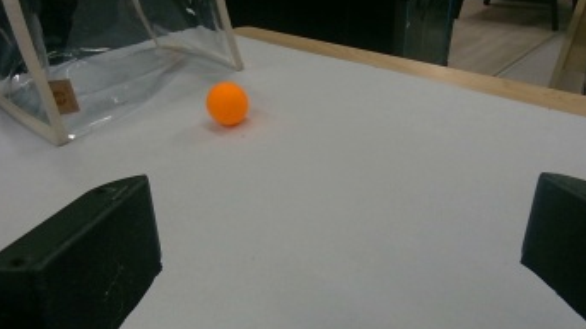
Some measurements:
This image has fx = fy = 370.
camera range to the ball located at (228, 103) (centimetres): 34.7
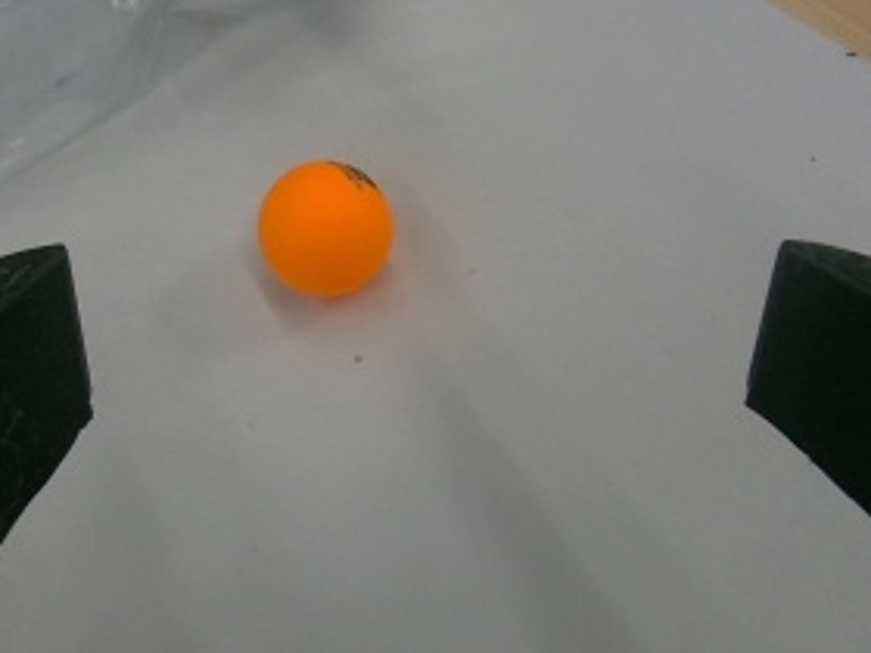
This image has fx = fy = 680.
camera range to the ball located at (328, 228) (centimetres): 18.6
